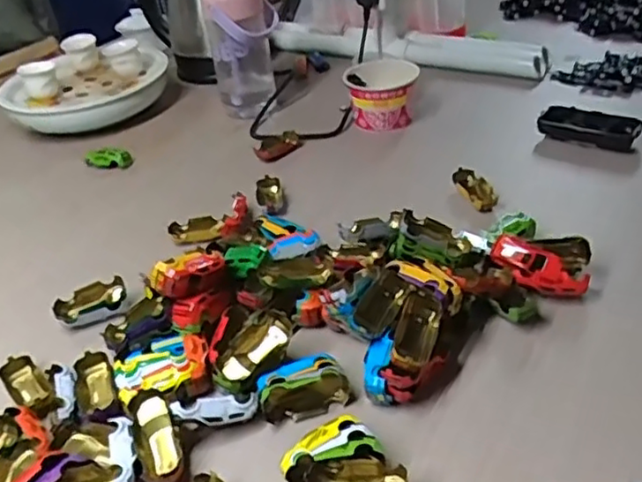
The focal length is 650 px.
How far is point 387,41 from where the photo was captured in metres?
0.946

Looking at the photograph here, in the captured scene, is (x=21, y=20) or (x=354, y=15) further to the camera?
(x=21, y=20)

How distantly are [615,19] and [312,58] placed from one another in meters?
0.438

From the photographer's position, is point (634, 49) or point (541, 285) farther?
point (634, 49)

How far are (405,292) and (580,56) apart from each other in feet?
1.615

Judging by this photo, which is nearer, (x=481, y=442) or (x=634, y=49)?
(x=481, y=442)

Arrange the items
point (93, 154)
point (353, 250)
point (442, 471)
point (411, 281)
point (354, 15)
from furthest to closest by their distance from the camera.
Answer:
point (354, 15) → point (93, 154) → point (353, 250) → point (411, 281) → point (442, 471)

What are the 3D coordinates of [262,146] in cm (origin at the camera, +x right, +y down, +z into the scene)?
(-7.5, -12.1, 82.2)

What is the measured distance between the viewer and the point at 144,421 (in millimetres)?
467

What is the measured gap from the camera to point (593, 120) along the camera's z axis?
2.239 feet

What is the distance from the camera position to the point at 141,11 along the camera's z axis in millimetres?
1093

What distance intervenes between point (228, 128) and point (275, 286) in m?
0.406

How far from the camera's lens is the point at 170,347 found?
522 mm

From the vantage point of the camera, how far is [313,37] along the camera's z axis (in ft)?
3.369

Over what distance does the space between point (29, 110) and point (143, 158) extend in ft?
0.599

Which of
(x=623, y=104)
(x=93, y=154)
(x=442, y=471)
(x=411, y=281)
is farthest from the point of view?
(x=93, y=154)

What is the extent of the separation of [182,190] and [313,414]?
449 mm

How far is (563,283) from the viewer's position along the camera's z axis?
52.5 cm

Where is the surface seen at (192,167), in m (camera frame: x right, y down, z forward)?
(-0.171, -0.098, 0.861)

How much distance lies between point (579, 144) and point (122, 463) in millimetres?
550

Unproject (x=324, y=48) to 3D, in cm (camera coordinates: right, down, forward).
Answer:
(0.6, -30.6, 102.8)

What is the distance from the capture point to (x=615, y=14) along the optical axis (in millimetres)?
828

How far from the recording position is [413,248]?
22.25 inches
